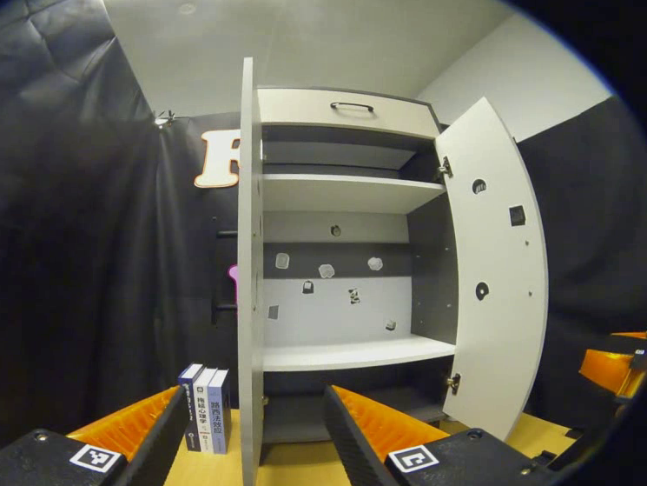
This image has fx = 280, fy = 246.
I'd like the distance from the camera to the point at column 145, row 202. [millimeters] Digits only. 834
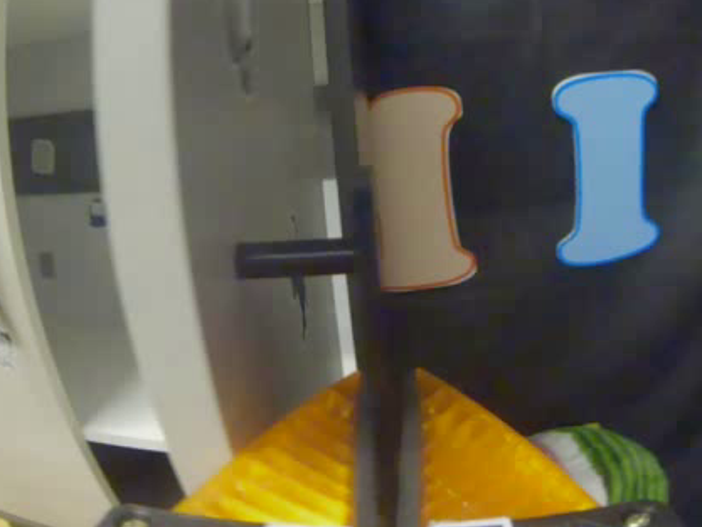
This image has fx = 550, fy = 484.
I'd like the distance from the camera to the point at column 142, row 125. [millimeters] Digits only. 87
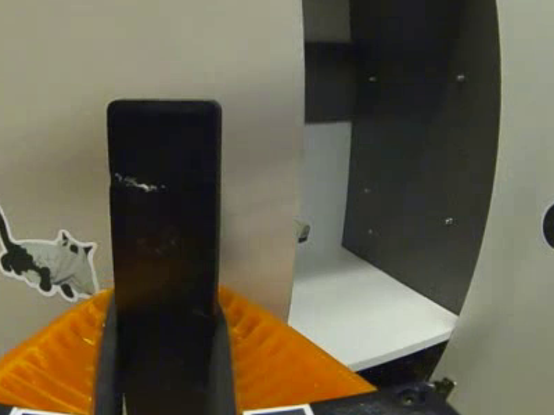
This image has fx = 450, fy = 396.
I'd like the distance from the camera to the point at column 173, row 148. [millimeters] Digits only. 105
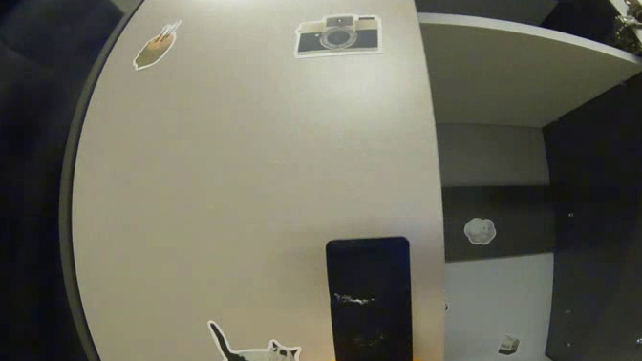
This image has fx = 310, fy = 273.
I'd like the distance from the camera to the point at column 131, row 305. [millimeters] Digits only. 148
